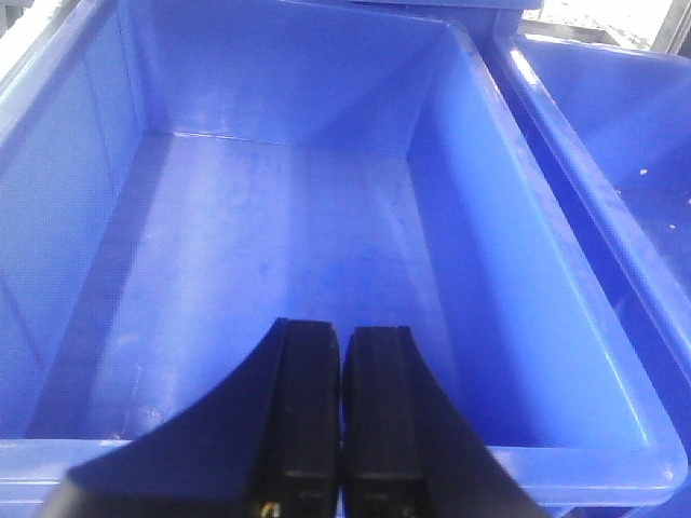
> how far away is the spot at pixel (547,434) from the spot at pixel (460,239)
Answer in cm.
19.4 centimeters.
> Estimate the camera's range to the spot at pixel (682,248). Answer in cm.
63.3 centimeters.
> I need to know: is the spot at pixel (460,239) nearer the camera than the spot at pixel (621,436) is? Yes or no?
No.
> At what distance from the camera does the spot at pixel (547,434) appear? Answer in cm.
30.0 centimeters.
> I'd like to know the distance between the spot at pixel (246,315) and the spot at pixel (493,237). Answer in cm.
21.0 centimeters.
> What is the distance between the camera and the spot at pixel (493,237)? Answer in cm.
39.4 centimeters.
